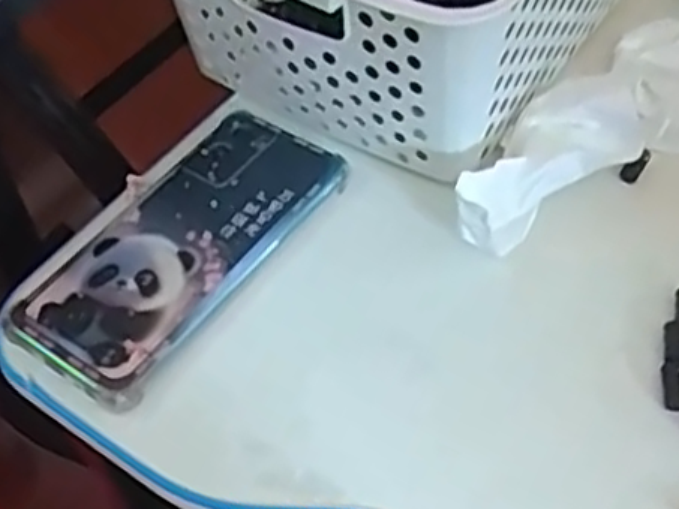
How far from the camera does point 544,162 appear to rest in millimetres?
432

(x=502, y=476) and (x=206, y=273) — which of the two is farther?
(x=206, y=273)

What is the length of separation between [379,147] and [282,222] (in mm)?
63

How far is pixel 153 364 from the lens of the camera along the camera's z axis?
0.410m

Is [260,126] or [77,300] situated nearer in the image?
[77,300]

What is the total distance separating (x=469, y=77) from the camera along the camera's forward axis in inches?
16.33

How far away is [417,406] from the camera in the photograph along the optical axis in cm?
40.0

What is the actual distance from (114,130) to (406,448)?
0.333 meters

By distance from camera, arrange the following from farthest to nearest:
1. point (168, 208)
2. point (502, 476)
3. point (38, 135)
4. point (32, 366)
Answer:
point (38, 135)
point (168, 208)
point (32, 366)
point (502, 476)

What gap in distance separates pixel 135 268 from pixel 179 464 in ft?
0.329

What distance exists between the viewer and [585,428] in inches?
15.11

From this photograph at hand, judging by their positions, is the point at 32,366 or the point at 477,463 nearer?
the point at 477,463

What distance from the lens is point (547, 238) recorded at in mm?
443

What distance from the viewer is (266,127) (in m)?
0.497

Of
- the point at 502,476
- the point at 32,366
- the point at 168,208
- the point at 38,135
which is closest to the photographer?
the point at 502,476

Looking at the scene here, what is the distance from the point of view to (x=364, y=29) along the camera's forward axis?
1.364ft

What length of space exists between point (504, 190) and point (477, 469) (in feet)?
0.422

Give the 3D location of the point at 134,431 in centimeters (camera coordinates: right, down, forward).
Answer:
(-8.5, 7.3, 39.3)

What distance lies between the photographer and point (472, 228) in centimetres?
42.4

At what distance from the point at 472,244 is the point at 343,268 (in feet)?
0.199

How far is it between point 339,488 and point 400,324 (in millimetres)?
84

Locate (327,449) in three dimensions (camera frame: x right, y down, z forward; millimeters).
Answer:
(-5, 80, 390)

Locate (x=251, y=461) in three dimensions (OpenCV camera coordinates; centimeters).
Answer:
(-3.6, 8.4, 38.6)
